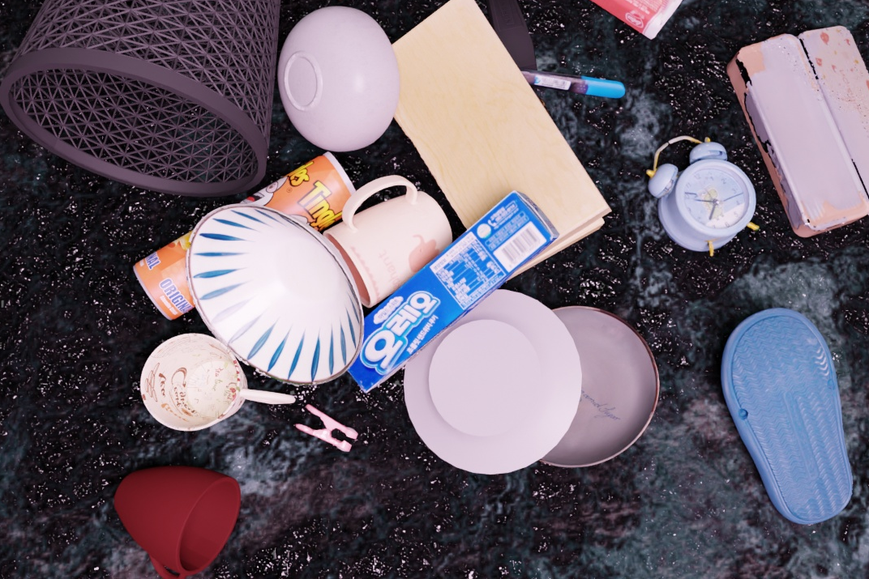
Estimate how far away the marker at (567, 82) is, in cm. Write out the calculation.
Opposite edges: (523, 76), (625, 91)
Real size across the view: about 10.9 cm
Size in the image = sqrt((625 - 523)^2 + (91 - 76)^2) = 103 px
Focal length: about 740 px
Depth = focal length * real size / size in the image = 740 * 10.9 / 103 = 78.3 cm
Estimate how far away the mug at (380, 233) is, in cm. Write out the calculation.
Opposite edges: (352, 275), (437, 202)
Real size across the view: about 10.6 cm
Size in the image = sqrt((437 - 352)^2 + (275 - 202)^2) = 112 px
Depth = focal length * real size / size in the image = 740 * 10.6 / 112 = 70.0 cm
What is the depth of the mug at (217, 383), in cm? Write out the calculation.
Opposite edges: (140, 379), (295, 399)
Real size across the view: about 14.0 cm
Size in the image = sqrt((295 - 140)^2 + (399 - 379)^2) = 156 px
Depth = focal length * real size / size in the image = 740 * 14.0 / 156 = 66.4 cm
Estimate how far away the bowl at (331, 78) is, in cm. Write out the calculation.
Opposite edges: (338, 5), (338, 151)
Real size across the view: about 13.9 cm
Size in the image = 151 - 5 = 146 px
Depth = focal length * real size / size in the image = 740 * 13.9 / 146 = 70.5 cm
